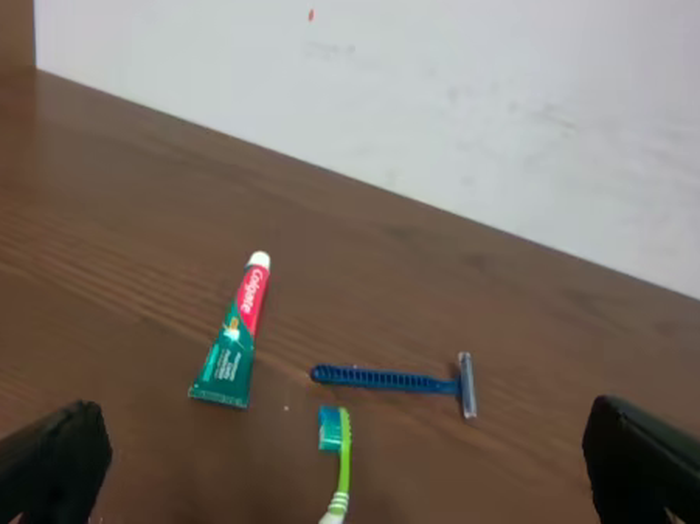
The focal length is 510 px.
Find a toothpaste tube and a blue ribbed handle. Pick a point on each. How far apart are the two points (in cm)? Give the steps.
Toothpaste tube: at (222, 385), depth ≈ 29.7 cm
Blue ribbed handle: at (325, 374), depth ≈ 33.1 cm
Difference in the image plane ≈ 6.0 cm
Depth difference = 33.1 - 29.7 = 3.4 cm
Total distance = √(difference in the image plane² + depth difference²) = √(6.0² + 3.4²) = 6.9 cm
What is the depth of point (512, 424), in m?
0.344
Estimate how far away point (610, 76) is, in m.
0.510
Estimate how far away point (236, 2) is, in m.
0.568
